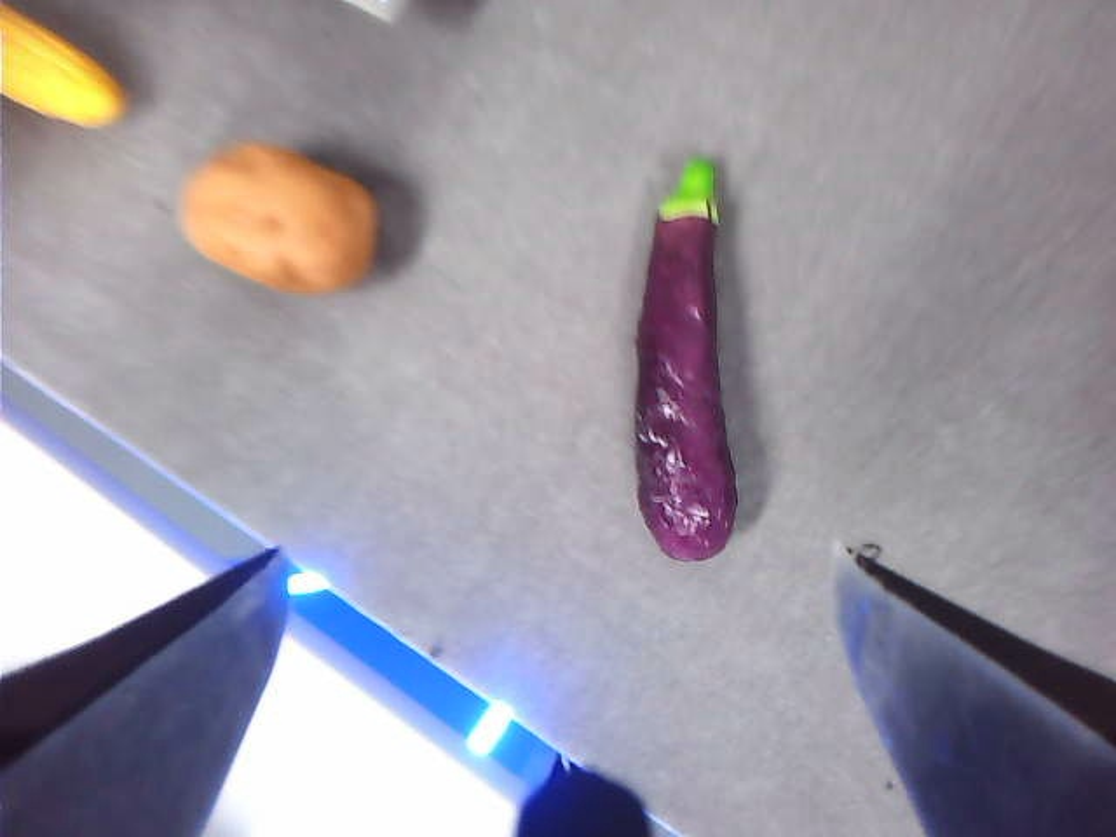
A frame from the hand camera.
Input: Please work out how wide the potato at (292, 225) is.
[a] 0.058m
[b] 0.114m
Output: [a]
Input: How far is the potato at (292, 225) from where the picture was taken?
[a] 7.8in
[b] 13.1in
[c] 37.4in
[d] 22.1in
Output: [b]
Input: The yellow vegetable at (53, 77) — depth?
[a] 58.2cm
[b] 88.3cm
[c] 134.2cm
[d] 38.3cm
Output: [d]
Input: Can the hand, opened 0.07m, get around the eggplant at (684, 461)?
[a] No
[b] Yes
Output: [b]
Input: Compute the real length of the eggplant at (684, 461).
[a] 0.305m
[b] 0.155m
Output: [b]
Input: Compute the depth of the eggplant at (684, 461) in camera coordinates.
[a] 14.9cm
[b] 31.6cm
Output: [b]
